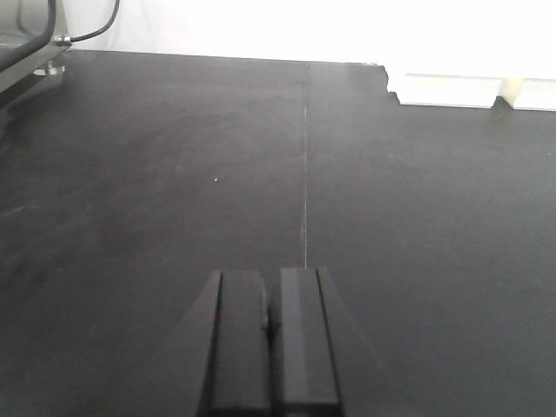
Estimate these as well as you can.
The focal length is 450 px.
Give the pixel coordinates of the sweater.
can't see any sweater
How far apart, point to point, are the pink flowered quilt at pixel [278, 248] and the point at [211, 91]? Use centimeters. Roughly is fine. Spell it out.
pink flowered quilt not visible
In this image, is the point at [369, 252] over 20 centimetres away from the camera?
yep
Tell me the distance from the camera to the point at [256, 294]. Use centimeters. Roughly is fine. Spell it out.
ten centimetres
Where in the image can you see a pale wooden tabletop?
not in view
